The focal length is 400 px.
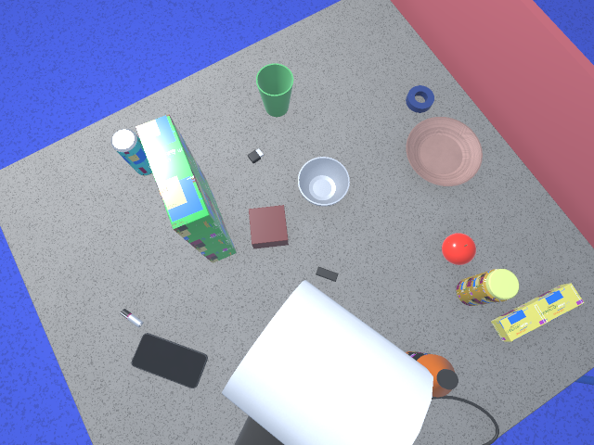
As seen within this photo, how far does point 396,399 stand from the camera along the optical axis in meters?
0.19

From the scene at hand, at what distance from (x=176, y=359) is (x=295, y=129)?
584 millimetres

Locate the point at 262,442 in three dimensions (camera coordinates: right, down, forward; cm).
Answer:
(-2.0, 12.7, 22.9)

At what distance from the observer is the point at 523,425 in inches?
59.47

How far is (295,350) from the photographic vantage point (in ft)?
0.63

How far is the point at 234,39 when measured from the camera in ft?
6.47

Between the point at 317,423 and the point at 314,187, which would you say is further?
the point at 314,187

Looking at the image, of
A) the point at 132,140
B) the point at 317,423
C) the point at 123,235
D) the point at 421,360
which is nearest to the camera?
the point at 317,423

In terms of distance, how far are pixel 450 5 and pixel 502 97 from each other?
25.0 cm

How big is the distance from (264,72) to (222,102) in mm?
148

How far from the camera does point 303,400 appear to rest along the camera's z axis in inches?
7.41

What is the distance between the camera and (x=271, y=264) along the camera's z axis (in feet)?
2.88

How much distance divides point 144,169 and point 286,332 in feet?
2.62

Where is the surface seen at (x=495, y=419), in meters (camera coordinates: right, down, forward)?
(0.398, 0.396, 0.798)

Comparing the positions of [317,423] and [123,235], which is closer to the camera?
[317,423]

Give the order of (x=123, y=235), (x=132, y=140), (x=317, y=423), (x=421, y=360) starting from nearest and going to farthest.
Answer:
1. (x=317, y=423)
2. (x=421, y=360)
3. (x=132, y=140)
4. (x=123, y=235)

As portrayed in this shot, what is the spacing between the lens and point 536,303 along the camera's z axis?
82.2 centimetres

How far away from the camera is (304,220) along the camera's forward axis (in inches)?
35.70

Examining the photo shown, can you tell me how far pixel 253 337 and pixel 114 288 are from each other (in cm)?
32.2

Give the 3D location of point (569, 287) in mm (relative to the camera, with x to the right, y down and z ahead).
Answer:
(570, 137, 832)

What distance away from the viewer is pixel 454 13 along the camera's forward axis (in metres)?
0.94

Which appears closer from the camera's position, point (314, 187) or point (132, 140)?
point (132, 140)

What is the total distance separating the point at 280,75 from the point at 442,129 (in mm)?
407
